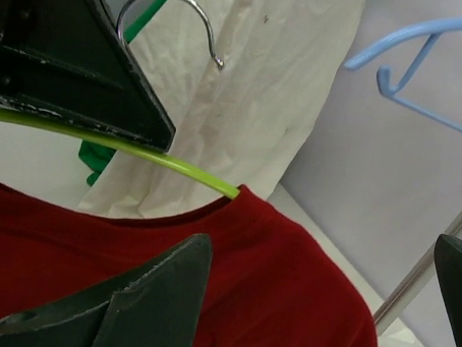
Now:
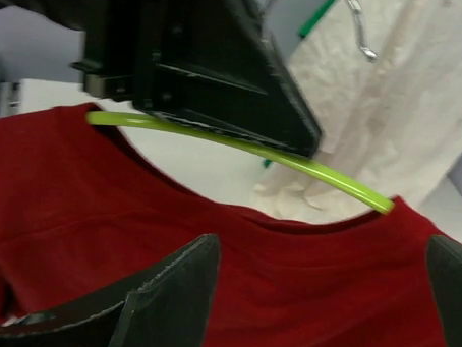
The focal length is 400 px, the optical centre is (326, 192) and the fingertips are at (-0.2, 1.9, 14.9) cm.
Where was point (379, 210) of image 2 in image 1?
[228, 196]
